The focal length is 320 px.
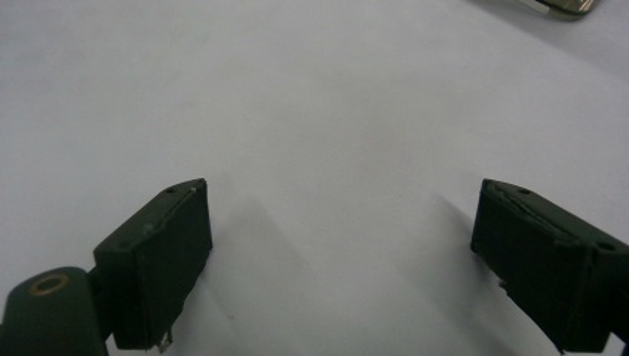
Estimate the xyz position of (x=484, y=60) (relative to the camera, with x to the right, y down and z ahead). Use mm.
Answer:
(73, -50, 137)

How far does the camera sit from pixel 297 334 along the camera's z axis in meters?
0.088

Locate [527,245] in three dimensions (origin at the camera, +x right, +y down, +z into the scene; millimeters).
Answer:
(46, 15, 69)

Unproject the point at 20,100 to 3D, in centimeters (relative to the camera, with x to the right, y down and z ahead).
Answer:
(-11.8, -3.1, 12.9)

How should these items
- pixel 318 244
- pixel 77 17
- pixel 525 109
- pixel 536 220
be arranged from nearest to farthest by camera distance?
pixel 536 220, pixel 318 244, pixel 525 109, pixel 77 17

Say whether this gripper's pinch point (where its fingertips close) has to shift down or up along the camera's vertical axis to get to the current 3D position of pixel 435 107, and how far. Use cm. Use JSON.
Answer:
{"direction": "up", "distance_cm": 3.4}

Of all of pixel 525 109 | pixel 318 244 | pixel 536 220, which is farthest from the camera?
pixel 525 109

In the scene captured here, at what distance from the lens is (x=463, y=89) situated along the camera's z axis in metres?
0.130

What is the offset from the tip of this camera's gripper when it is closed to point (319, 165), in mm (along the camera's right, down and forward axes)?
(-7, -11, 1)

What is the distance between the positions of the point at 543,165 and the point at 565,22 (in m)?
0.084

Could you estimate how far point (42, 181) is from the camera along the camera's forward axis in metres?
0.111

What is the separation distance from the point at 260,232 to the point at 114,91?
8.8 cm

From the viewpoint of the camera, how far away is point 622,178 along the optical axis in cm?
11.0

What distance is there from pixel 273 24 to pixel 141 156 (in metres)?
0.084

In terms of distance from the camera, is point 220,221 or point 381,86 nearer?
point 220,221

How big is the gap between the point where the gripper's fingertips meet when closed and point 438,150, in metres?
0.040

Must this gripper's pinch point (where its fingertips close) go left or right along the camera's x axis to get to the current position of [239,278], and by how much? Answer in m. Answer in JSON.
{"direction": "left", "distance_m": 0.031}

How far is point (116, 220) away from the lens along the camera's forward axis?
4.09 inches

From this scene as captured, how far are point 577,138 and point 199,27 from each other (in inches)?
6.41

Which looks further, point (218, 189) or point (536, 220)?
point (218, 189)

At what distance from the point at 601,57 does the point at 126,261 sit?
0.189 m

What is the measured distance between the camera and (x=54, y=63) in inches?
5.45

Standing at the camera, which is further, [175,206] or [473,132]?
[473,132]

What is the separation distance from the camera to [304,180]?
0.111m

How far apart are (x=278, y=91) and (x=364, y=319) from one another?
89 mm

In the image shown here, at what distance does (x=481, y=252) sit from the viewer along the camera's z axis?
93 millimetres

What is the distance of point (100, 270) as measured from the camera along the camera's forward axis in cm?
5.8
